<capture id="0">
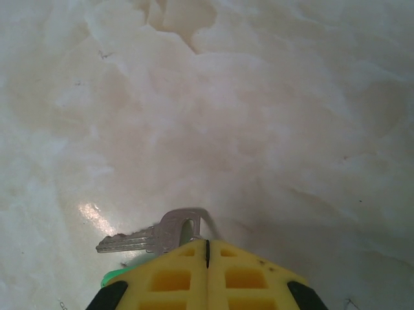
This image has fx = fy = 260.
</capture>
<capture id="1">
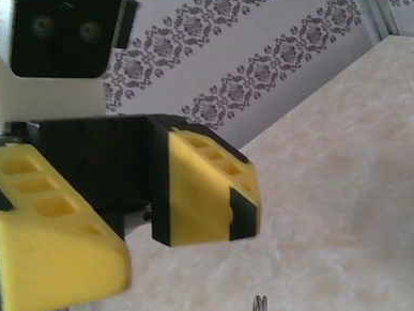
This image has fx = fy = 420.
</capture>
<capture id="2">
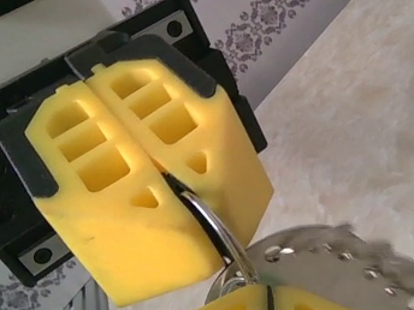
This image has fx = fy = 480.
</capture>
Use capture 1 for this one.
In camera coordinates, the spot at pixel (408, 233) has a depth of 37.4 centimeters.
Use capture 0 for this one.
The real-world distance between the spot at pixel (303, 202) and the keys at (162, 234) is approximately 6.6 centimeters.
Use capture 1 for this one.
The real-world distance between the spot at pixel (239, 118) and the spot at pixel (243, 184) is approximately 60.2 centimeters.
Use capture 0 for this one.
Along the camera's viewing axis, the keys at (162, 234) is 11.9 centimeters out.
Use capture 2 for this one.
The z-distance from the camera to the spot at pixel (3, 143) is 12.4 centimeters.
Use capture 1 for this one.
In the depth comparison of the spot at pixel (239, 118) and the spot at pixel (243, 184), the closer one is the spot at pixel (243, 184).
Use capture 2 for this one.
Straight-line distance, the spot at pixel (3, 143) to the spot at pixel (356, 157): 40.2 centimeters.
